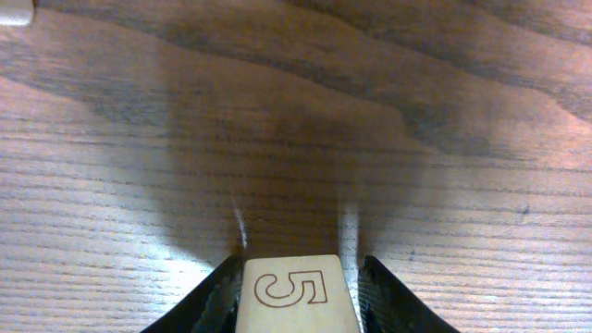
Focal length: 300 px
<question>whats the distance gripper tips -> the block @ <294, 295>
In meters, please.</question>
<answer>0.016 meters</answer>
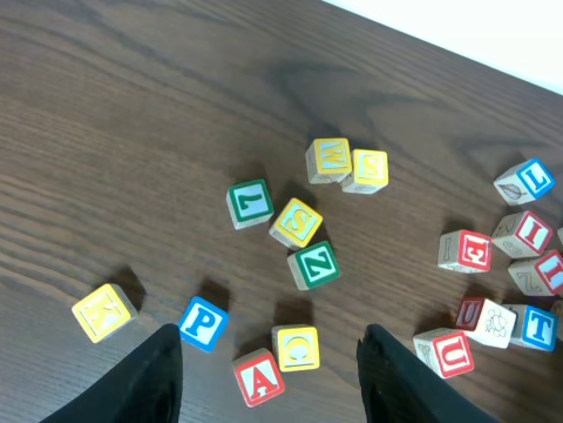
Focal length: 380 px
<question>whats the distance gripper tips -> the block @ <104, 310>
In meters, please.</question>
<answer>0.207 meters</answer>
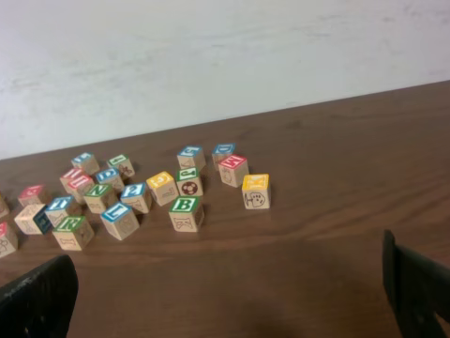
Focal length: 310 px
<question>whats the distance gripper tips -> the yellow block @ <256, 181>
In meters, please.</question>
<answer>0.277 meters</answer>
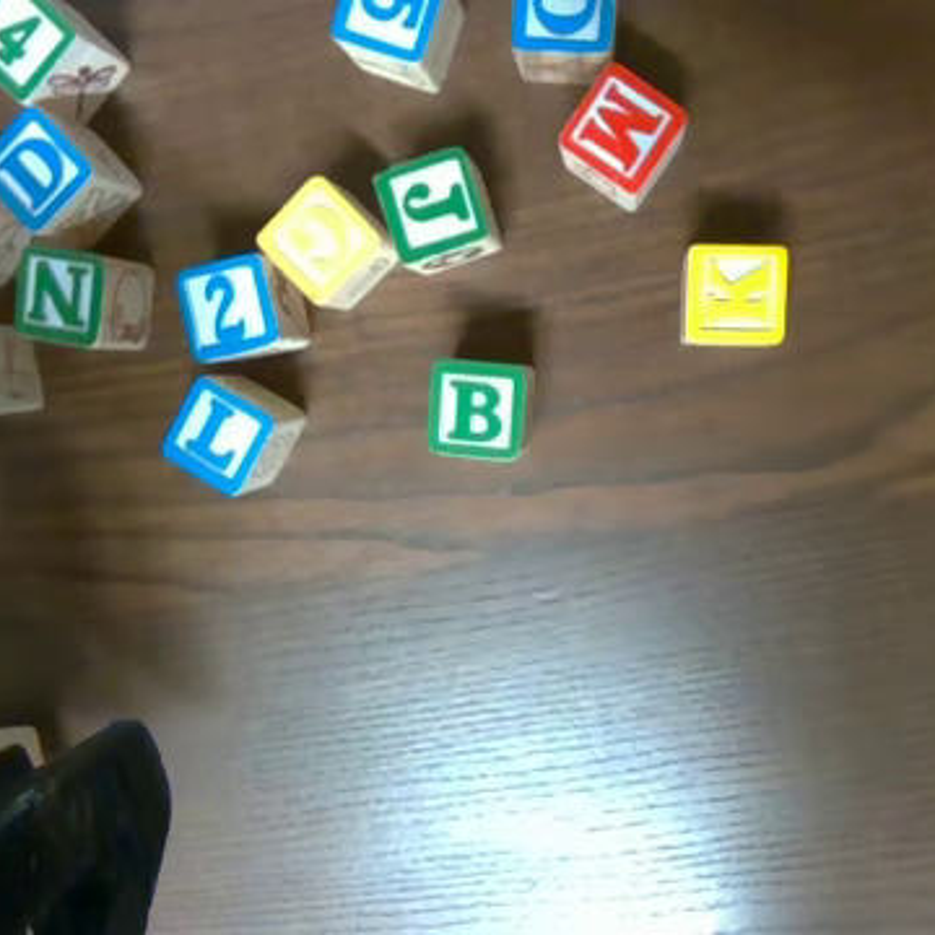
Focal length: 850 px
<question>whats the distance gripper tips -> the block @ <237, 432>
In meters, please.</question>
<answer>0.215 meters</answer>
